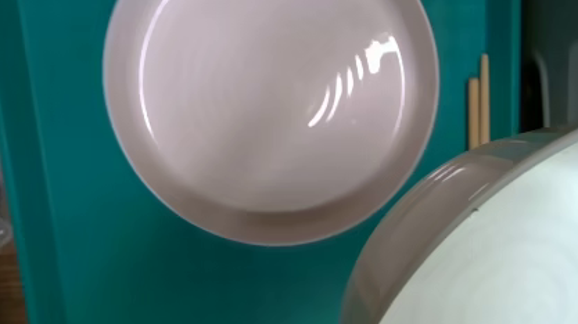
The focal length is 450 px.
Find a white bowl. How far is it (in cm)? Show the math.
Position in the image: (272, 54)
Edges: (106, 97), (437, 97)
Size in the image = 437 - 106 = 331 px
Physical size ~ 18.9 cm
Distance from the camera = focal length * physical size / size in the image = 450 * 18.9 / 331 = 25.7 cm
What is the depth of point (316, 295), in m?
0.296
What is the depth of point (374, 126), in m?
0.275
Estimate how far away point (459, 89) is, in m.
0.282
